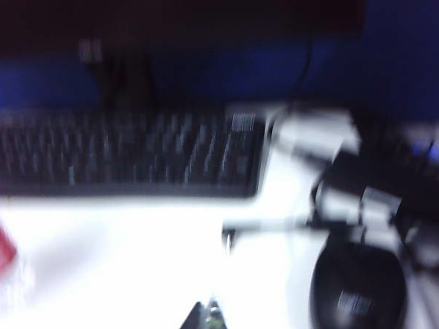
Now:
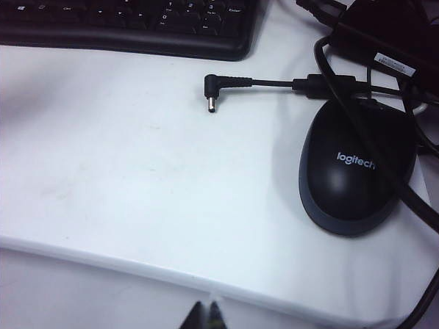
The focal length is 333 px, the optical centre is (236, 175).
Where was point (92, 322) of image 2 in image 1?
out of view
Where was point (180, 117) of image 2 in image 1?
[202, 257]
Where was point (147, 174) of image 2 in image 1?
[176, 316]
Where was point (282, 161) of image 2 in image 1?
[294, 295]
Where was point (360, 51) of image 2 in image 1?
[351, 187]
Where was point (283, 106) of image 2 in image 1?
[291, 240]
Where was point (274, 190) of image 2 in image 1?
[290, 327]
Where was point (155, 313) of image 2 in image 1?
out of view
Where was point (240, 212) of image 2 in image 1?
out of view
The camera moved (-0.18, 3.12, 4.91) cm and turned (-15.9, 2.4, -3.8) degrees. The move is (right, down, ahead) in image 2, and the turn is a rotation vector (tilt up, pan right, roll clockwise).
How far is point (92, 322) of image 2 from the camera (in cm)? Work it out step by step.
Match in image 1: out of view, so can't triangulate
Depth ~ 19.1 cm
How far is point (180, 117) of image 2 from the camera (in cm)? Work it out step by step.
Match in image 1: (202, 257)
Lens distortion: small
Corrected for the turn = (202, 257) rotated by (15.9, -2.4, 3.8) degrees = (187, 160)
Disparity in y = 160 - 117 = 43 px
Pixels from centre = 160 - 175 = -15 px
Depth = (focal length * move down - pixels from centre * move ahead) / disparity = (333 * 3.12 - (-15) * 4.91) / 43 = (1038.96 - (-73.65)) / 43 = 1112.61 / 43 = 25.9 cm
